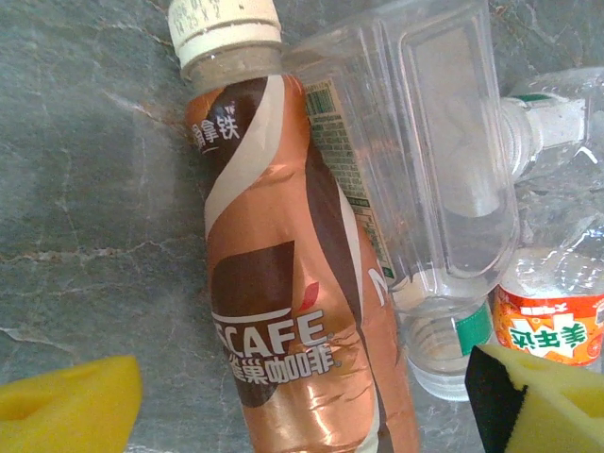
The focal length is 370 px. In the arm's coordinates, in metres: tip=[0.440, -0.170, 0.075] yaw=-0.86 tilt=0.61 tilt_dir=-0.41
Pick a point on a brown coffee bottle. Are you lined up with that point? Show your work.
Brown coffee bottle: pixel (282, 310)
Spot straight below the gripper: (292, 356)
Offset right in the picture ≈ -0.001 m
Offset up in the picture ≈ 0.011 m
Picture right, in the arm's axes = (cos(yaw), sin(yaw)) = (cos(-0.86), sin(-0.86)) = (0.652, -0.758)
Picture up, in the arm's axes = (-sin(yaw), cos(yaw)) = (0.758, 0.652)
Move = offset right · picture right + offset up · picture up = -0.001 · (0.652, -0.758) + 0.011 · (0.758, 0.652) = (0.008, 0.008) m
New position = tip + move = (0.440, -0.170) + (0.008, 0.008) = (0.448, -0.162) m
Length of the move = √(0.008² + 0.008²) = 0.011 m
Lined up (within 0.02 m)? 0.011 < 0.02, so yes
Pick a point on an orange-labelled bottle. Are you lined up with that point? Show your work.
Orange-labelled bottle: pixel (552, 325)
Spot straight below the gripper: (292, 356)
Offset right in the picture ≈ 0.157 m
Offset up in the picture ≈ -0.036 m, ignoring height (the point only appears above the landing spot because of the viewpoint)
Picture right, in the arm's axes = (cos(yaw), sin(yaw)) = (cos(-0.86), sin(-0.86)) = (0.652, -0.758)
Picture up, in the arm's axes = (-sin(yaw), cos(yaw)) = (0.758, 0.652)
Move = offset right · picture right + offset up · picture up = 0.157 · (0.652, -0.758) + (-0.036) · (0.758, 0.652) = (0.075, -0.142) m
New position = tip + move = (0.440, -0.170) + (0.075, -0.142) = (0.515, -0.312) m
Length of the move = √(0.075² + (-0.142)²) = 0.161 m
Lined up (within 0.02 m)? 0.161 ≥ 0.02, so no
